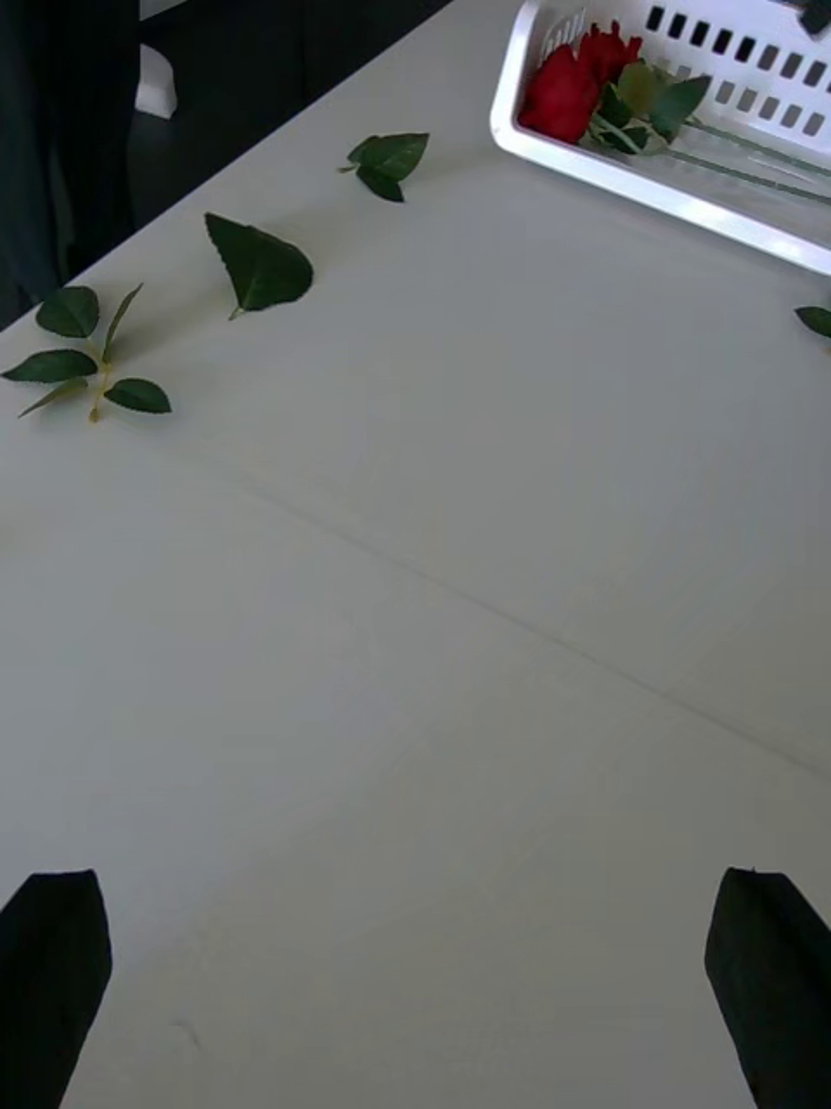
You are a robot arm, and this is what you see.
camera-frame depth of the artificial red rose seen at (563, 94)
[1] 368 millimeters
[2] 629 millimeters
[2]
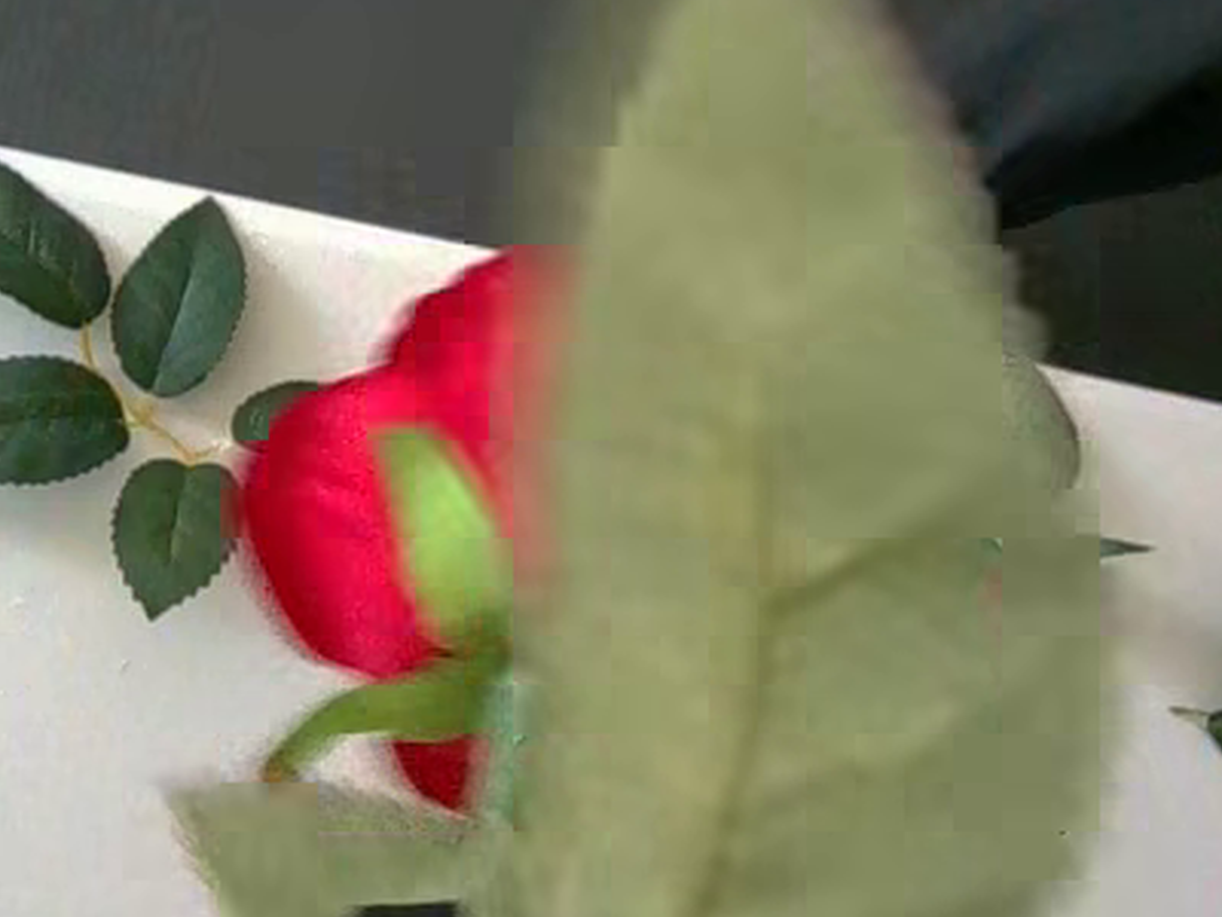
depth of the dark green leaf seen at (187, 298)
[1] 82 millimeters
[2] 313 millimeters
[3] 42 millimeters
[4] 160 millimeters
[2]
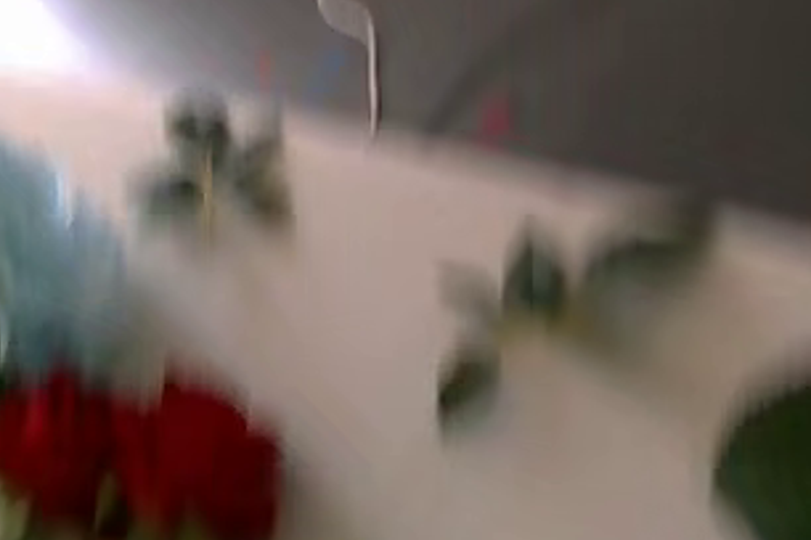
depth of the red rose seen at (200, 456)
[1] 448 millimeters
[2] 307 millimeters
[1]
